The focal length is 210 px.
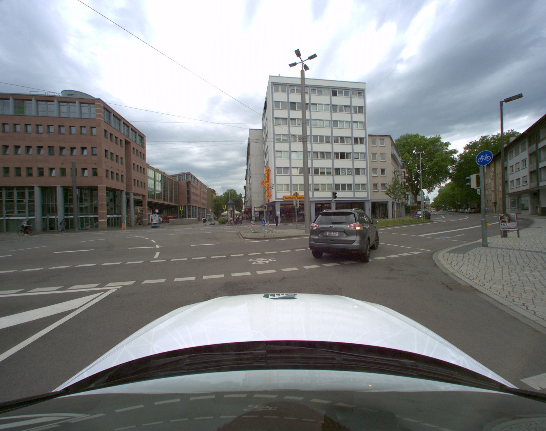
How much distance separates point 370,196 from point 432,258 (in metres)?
33.5

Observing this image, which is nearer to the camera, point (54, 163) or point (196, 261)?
point (196, 261)

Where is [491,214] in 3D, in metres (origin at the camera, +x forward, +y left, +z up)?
(43.85, -47.64, 0.35)

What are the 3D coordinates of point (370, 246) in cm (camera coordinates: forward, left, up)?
(727, -348, -107)

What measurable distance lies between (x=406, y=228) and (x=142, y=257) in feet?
62.1

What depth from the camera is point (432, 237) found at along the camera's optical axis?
11873 millimetres

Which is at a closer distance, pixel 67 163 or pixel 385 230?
pixel 385 230

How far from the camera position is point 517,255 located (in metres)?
6.51

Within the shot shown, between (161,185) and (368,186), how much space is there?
64448 millimetres

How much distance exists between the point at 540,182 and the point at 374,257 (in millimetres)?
41433

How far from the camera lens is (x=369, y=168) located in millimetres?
37572

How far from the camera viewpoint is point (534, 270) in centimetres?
491

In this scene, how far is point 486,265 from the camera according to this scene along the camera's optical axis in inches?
219

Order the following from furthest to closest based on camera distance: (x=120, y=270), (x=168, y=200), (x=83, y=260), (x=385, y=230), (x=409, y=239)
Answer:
(x=168, y=200), (x=385, y=230), (x=409, y=239), (x=83, y=260), (x=120, y=270)

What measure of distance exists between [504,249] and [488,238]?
4.07 metres

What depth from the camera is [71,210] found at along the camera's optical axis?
119 ft

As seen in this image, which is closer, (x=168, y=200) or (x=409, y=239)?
(x=409, y=239)

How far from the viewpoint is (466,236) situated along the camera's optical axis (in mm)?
12042

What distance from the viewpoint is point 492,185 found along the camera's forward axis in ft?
158

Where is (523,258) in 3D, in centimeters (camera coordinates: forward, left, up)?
(605, -756, -129)

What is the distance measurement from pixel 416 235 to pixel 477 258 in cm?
675

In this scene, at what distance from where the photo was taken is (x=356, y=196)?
36.9 m

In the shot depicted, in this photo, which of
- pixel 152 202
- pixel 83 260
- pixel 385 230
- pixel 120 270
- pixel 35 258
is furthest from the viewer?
pixel 152 202
